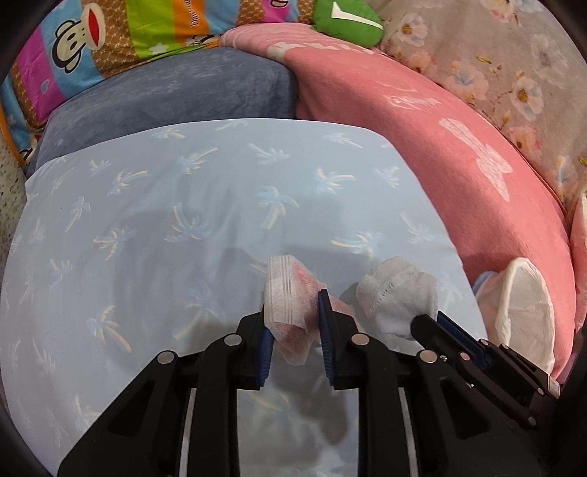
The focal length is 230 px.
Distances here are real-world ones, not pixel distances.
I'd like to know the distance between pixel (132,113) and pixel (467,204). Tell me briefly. roughly 66.4 centimetres
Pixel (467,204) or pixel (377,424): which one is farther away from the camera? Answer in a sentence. Pixel (467,204) is farther.
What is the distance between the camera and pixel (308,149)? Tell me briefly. Roughly 28.0 centimetres.
